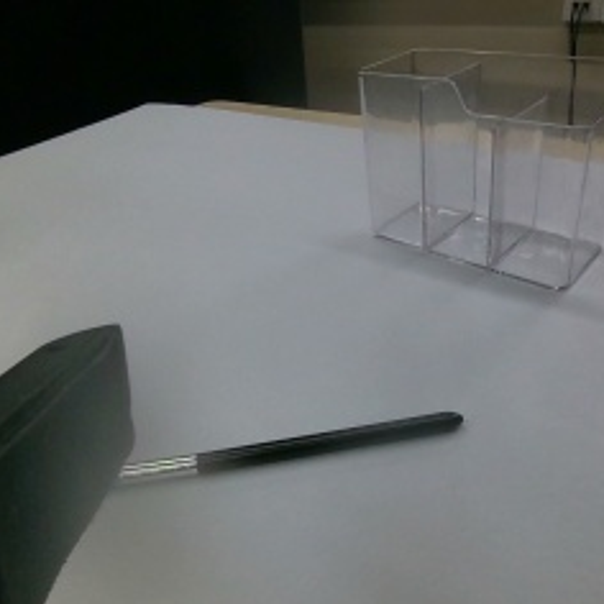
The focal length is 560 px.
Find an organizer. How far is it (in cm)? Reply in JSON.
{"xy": [492, 126], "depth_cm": 26.1}
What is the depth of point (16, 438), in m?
0.062
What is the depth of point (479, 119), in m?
0.263
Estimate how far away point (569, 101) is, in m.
0.286
